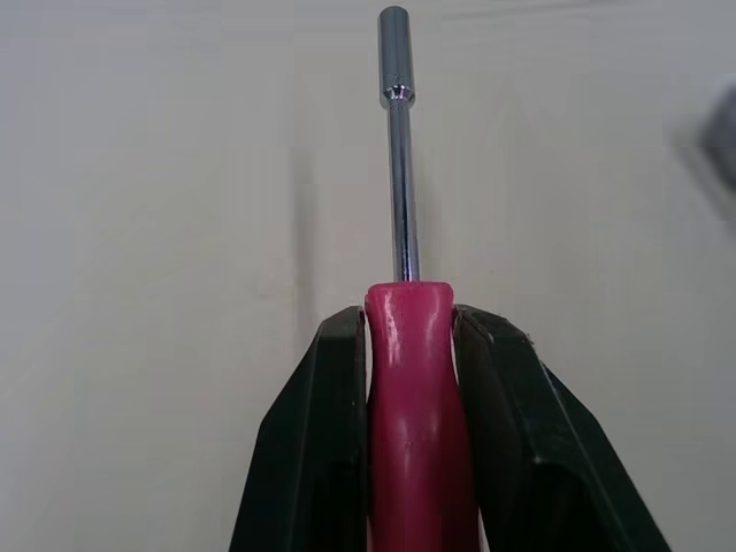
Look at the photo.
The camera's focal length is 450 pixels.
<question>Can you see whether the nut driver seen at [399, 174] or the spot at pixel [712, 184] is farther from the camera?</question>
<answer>the spot at pixel [712, 184]</answer>
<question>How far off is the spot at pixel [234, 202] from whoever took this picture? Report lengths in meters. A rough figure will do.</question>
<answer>about 0.19 m</answer>
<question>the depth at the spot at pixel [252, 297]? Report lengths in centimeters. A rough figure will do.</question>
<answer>about 17 cm</answer>
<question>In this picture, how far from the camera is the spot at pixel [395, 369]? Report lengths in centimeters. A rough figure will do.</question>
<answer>about 8 cm</answer>
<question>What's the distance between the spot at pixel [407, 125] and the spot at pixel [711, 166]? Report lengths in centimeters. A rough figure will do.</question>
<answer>about 17 cm</answer>
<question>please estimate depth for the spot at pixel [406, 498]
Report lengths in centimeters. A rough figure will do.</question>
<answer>about 7 cm</answer>
